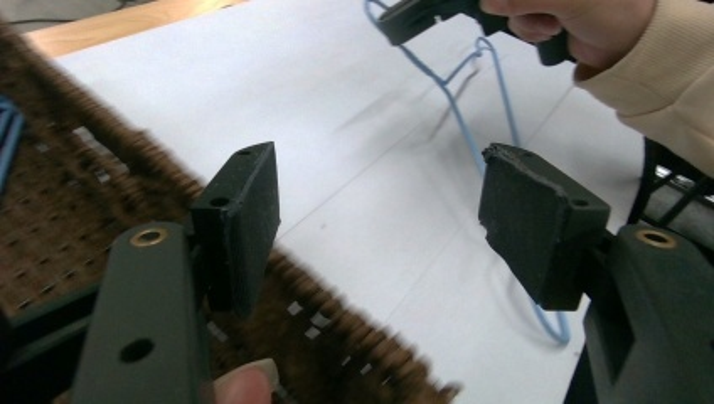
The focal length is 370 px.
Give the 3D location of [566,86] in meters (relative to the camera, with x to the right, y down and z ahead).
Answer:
(0.259, -0.143, 0.448)

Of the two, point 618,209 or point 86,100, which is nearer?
point 86,100

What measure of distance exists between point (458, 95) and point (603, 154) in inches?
6.32

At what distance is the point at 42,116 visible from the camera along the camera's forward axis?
0.700 ft

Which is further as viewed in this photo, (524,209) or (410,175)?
(410,175)

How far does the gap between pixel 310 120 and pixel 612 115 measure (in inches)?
13.80

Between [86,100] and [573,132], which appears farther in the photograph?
[573,132]

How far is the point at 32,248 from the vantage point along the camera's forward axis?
0.725 feet

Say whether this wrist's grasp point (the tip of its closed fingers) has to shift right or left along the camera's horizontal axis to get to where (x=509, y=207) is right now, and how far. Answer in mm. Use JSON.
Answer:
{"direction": "right", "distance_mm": 36}

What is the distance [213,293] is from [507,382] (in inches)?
7.96

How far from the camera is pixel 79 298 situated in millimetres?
69

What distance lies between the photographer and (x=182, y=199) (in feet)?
0.448

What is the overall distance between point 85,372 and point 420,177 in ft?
0.941

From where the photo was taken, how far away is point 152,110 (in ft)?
1.049

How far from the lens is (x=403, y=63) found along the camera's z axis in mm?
432

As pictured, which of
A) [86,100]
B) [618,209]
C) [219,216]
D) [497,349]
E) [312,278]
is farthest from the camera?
[618,209]

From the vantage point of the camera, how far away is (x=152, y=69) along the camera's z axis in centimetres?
35.6

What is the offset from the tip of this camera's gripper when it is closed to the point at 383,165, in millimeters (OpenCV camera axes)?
(18, -27, 211)

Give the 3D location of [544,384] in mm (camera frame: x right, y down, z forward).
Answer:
(114, 111, 220)

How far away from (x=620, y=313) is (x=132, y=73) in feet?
1.349

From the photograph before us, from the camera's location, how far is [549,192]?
8.2 centimetres

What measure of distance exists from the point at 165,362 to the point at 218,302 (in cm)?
3.5

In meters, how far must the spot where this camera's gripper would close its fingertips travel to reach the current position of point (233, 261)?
0.046

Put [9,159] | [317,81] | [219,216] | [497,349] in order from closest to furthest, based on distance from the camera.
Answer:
1. [219,216]
2. [497,349]
3. [9,159]
4. [317,81]

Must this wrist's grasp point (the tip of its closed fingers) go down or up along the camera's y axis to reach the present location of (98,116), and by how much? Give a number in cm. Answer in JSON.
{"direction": "up", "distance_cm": 3.1}

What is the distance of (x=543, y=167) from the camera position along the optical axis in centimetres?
9.3

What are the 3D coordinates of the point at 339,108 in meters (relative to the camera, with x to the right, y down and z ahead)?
(-0.018, -0.092, 0.361)
